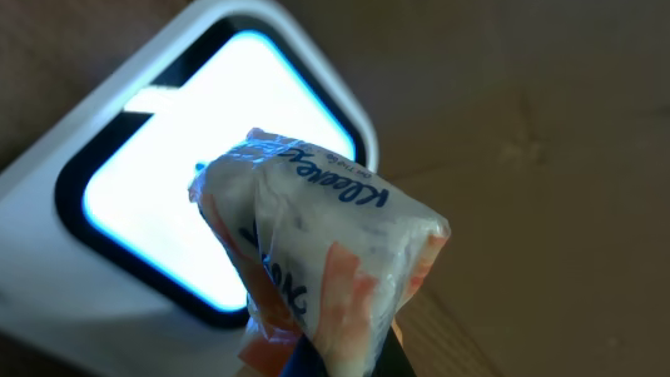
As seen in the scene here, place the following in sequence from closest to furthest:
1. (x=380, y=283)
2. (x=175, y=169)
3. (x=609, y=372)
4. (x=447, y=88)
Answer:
(x=380, y=283), (x=175, y=169), (x=447, y=88), (x=609, y=372)

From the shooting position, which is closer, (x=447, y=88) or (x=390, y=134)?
(x=447, y=88)

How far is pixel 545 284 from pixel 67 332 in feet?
0.92

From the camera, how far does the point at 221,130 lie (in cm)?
12.5

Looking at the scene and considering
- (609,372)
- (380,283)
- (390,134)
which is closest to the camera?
(380,283)

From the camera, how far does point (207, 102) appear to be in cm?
12.2

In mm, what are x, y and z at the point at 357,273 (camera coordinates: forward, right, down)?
(72, 4, 15)

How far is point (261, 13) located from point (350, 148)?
0.05 metres

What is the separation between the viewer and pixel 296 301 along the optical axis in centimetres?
7.7

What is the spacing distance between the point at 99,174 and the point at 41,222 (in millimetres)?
17

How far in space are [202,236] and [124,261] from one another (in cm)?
2.2

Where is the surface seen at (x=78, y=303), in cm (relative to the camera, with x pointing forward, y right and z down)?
(10.6, -6.6, 3.0)

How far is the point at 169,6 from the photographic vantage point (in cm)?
20.5

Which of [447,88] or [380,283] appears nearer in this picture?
[380,283]

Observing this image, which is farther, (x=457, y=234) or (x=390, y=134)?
(x=457, y=234)

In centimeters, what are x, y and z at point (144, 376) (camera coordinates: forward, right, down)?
(12.0, -5.6, 5.6)

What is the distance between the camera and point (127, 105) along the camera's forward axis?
11.0 cm

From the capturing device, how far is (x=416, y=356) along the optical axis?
11.46 inches

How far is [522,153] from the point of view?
0.22 metres

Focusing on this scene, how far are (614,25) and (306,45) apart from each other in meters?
0.13

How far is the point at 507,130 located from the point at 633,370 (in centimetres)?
24.5

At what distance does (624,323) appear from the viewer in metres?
0.27

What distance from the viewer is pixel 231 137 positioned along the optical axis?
0.416 feet
